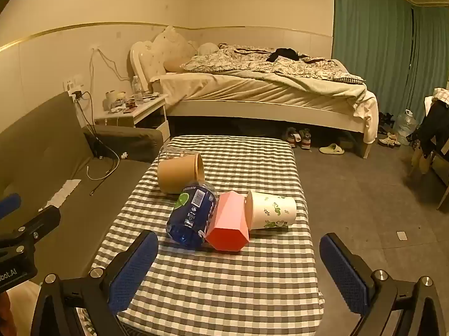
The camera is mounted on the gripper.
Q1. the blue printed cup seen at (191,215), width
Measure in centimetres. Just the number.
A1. 6.3

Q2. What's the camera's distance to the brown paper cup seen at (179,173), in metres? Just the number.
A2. 0.370

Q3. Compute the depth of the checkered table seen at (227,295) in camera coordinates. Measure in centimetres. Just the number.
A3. 24.7

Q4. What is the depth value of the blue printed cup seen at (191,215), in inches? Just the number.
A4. 11.6

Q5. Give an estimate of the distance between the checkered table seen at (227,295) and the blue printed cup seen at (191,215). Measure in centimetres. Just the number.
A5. 13.7

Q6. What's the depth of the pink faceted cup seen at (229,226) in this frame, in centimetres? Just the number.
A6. 28.2

